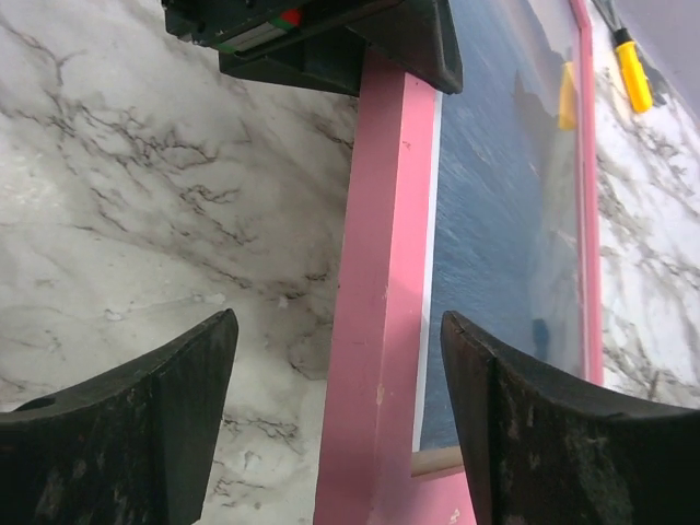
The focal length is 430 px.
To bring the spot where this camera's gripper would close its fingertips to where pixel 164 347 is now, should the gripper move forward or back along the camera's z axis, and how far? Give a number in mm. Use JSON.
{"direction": "back", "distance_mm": 38}

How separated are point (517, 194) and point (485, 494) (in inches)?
7.76

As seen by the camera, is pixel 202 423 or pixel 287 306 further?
pixel 287 306

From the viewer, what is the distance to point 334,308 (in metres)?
0.287

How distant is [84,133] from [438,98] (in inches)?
7.78

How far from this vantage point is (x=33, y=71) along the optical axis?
23.1 cm

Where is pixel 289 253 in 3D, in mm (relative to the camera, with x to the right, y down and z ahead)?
(-42, -8, 280)

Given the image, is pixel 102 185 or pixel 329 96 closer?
pixel 102 185

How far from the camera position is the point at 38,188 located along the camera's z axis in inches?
8.79

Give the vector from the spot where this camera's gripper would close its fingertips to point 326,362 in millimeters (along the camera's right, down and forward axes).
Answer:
(-12, 44, 130)

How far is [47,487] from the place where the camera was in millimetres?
59

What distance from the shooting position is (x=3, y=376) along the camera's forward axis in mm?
204

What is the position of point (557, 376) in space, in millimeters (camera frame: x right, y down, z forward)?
(42, 23, 87)

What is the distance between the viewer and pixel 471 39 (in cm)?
22.2

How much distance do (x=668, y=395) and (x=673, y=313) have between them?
9.1cm

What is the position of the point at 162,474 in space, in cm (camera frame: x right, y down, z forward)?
(-4.0, 4.4, 8.9)

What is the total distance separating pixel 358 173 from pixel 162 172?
6.07 inches

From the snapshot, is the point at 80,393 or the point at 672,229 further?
the point at 672,229

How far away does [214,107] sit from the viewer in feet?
0.897

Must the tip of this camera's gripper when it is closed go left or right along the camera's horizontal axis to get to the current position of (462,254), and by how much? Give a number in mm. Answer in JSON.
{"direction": "right", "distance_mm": 53}

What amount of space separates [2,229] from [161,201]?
7.6 cm

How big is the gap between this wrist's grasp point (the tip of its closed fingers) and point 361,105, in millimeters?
79

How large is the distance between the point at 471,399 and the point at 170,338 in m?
0.190

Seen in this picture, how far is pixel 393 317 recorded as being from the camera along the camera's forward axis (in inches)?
5.24

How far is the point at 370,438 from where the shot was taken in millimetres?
127

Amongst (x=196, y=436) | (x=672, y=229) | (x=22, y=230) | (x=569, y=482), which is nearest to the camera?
(x=569, y=482)

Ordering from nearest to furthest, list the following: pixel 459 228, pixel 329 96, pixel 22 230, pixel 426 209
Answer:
pixel 426 209 → pixel 459 228 → pixel 22 230 → pixel 329 96
